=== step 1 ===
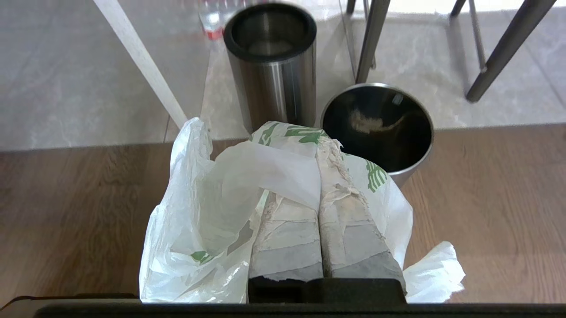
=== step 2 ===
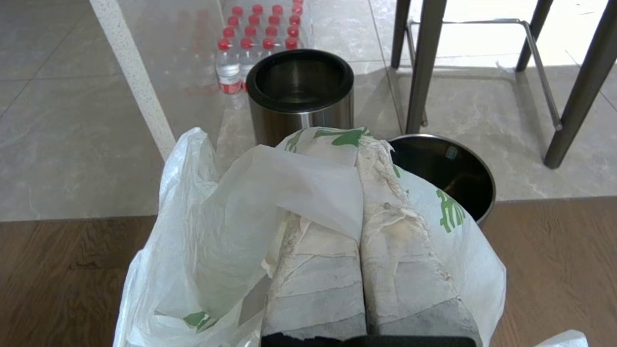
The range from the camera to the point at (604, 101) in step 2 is 1.15 m.
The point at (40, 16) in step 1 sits 1.21 m from the camera.
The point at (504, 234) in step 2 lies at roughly 0.87 m from the camera.
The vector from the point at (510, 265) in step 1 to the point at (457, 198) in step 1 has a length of 0.18 m.
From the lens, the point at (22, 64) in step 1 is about 1.07 m away.
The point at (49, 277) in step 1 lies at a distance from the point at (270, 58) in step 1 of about 0.75 m.
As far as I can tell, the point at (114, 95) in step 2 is 1.29 m from the camera.
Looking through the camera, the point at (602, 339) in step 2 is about 0.72 m away.
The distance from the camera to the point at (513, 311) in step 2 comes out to 0.76 m.
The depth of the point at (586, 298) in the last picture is 0.77 m.
